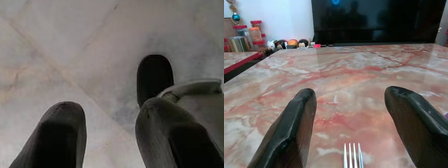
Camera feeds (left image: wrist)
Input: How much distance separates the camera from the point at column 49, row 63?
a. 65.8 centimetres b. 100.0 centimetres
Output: a
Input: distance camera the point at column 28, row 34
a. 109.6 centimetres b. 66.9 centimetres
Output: b
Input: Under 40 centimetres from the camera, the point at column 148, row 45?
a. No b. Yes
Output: a
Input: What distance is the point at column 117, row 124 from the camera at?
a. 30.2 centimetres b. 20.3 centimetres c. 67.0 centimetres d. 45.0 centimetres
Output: c
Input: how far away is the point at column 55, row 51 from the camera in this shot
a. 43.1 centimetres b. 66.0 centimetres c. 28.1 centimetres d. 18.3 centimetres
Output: b
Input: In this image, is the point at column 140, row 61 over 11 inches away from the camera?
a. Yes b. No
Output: a
